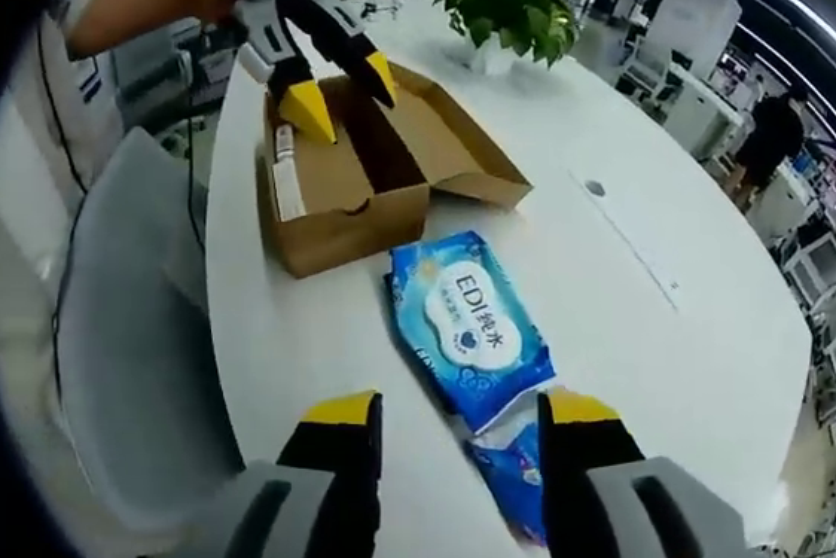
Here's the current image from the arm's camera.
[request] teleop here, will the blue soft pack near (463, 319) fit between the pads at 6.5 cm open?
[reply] nope
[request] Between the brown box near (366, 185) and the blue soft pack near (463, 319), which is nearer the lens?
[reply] the blue soft pack
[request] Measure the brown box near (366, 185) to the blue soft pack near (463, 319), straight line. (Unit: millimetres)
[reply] 235 mm
